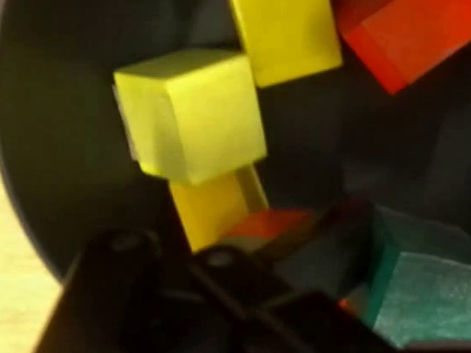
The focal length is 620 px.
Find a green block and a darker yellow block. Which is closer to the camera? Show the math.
Green block: pixel (441, 299), depth ≈ 15.0 cm
Darker yellow block: pixel (285, 19), depth ≈ 18.9 cm
Comparison: 15.0 < 18.9
Answer: green block
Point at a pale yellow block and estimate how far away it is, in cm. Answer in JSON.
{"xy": [218, 119], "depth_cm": 18.1}
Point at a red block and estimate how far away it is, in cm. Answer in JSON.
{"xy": [421, 13], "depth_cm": 18.4}
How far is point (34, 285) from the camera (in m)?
0.229
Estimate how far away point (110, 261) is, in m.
0.114
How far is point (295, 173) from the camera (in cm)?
22.9
